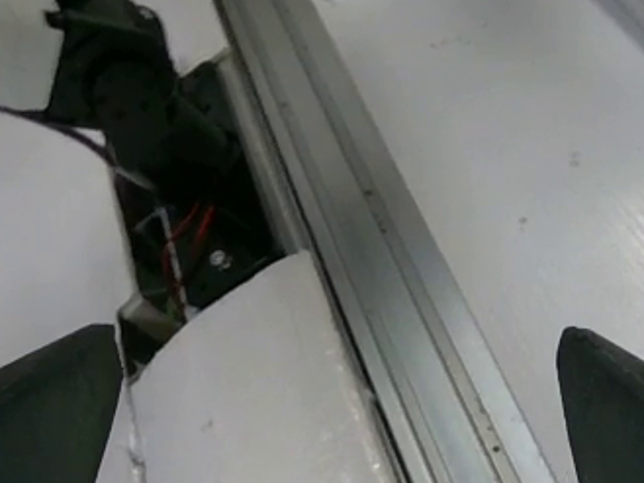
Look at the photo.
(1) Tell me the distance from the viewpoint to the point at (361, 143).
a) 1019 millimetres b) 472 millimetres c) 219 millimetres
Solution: b) 472 millimetres
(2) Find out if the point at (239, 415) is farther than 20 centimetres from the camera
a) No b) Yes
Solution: b) Yes
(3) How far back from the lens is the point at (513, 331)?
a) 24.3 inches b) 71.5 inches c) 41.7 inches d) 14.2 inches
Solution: d) 14.2 inches
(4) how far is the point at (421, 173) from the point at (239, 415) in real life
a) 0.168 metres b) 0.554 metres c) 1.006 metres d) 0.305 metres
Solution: a) 0.168 metres
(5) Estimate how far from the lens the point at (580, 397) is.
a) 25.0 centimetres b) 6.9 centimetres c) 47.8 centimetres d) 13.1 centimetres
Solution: d) 13.1 centimetres
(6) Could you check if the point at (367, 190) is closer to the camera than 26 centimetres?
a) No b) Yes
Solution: a) No
